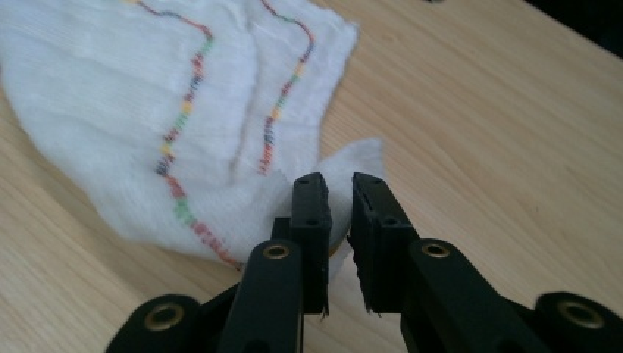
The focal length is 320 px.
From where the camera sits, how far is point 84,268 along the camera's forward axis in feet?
0.419

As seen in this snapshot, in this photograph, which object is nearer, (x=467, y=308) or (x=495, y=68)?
(x=467, y=308)

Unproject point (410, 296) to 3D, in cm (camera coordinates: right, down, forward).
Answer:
(2.2, 2.6, 6.9)

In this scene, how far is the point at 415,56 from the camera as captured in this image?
0.244 metres

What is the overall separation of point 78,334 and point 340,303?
103 mm

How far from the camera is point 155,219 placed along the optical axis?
0.373 feet

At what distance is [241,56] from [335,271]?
0.136 meters

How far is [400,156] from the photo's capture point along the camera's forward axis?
19.3cm

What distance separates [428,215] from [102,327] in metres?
0.160

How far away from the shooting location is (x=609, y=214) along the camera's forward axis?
0.212 m

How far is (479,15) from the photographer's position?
0.296 meters

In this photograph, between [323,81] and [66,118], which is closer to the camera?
[66,118]

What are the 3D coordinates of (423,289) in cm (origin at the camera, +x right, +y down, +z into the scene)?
(2.1, 2.1, 6.1)

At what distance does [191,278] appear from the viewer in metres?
0.129

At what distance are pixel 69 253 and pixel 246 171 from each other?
8.1cm

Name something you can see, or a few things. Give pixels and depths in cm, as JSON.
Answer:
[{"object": "cloth", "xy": [132, 133], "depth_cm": 14.8}]

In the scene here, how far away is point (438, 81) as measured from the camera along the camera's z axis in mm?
236

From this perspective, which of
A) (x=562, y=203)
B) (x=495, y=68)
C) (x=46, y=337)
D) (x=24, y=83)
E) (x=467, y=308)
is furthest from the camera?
(x=495, y=68)
